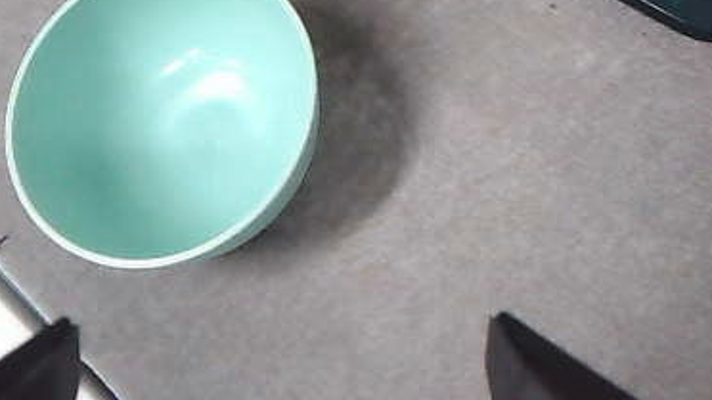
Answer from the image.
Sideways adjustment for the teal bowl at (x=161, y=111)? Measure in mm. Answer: 51 millimetres left
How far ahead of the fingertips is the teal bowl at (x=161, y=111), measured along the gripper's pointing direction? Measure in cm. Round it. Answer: 24 centimetres
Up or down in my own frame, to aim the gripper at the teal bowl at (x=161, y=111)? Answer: down
